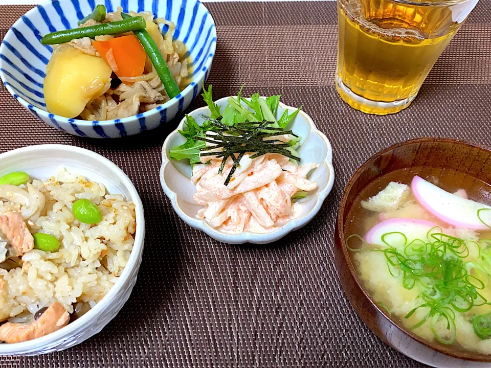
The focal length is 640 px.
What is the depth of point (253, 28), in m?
0.510
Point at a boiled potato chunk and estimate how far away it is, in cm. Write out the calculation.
Position in the image: (73, 81)
Opposite edges: (50, 112), (92, 55)
Size in the image = √((92 - 50)² + (112 - 55)²) = 71 px
Physical size ≈ 4.5 cm
Depth = focal length · physical size / size in the image = 640 · 4.5 / 71 = 40.6 cm
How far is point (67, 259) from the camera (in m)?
0.351
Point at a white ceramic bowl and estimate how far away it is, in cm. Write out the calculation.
Position in the image: (307, 155)
Opposite edges: (164, 190), (332, 167)
Size in the image = √((332 - 164)² + (190 - 167)²) = 170 px
Physical size ≈ 10.6 cm
Depth = focal length · physical size / size in the image = 640 · 10.6 / 170 = 39.9 cm
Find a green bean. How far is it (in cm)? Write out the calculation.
Position in the image: (95, 30)
Opposite edges: (41, 40), (145, 22)
Size in the image = √((145 - 41)² + (40 - 22)²) = 106 px
Physical size ≈ 7.1 cm
Depth = focal length · physical size / size in the image = 640 · 7.1 / 106 = 42.9 cm
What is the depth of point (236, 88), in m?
0.475
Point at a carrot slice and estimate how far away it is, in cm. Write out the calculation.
Position in the image: (123, 55)
Opposite edges: (92, 41), (144, 67)
Size in the image = √((144 - 92)² + (67 - 41)²) = 58 px
Physical size ≈ 3.9 cm
Depth = focal length · physical size / size in the image = 640 · 3.9 / 58 = 43.0 cm
